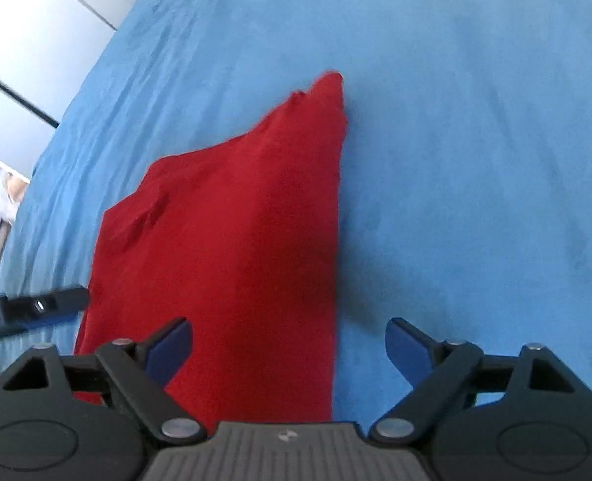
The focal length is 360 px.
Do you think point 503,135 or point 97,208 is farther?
point 97,208

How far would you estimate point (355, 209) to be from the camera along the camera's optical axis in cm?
20.1

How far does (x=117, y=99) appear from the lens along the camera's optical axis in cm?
54.6

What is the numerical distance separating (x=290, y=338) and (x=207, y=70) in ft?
1.176

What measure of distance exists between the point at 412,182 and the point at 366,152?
40 millimetres

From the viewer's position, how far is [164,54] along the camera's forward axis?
1.713ft

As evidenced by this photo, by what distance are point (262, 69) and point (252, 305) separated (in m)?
0.253

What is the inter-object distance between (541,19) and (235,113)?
0.272 metres

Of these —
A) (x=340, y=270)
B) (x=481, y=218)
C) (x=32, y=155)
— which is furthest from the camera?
(x=32, y=155)

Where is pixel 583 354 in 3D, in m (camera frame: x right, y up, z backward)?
(0.118, -0.046, -0.108)

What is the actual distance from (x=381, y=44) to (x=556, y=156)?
16.7 centimetres

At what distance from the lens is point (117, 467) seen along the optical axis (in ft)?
0.144

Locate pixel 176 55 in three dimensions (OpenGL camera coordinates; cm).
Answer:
(-18.4, 28.6, -48.7)

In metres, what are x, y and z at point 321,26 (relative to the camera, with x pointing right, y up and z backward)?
(0.026, 0.207, -0.307)

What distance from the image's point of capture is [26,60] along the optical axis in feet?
2.373

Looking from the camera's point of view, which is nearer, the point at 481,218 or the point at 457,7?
the point at 481,218

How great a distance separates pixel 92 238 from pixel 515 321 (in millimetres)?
413

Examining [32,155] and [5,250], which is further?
[32,155]

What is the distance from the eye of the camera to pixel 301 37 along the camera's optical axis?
0.318m

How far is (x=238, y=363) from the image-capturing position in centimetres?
15.7

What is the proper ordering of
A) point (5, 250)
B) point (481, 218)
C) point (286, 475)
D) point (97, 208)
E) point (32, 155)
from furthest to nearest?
1. point (32, 155)
2. point (5, 250)
3. point (97, 208)
4. point (481, 218)
5. point (286, 475)

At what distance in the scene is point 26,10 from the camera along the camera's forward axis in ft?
2.284

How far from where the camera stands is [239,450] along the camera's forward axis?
0.051m
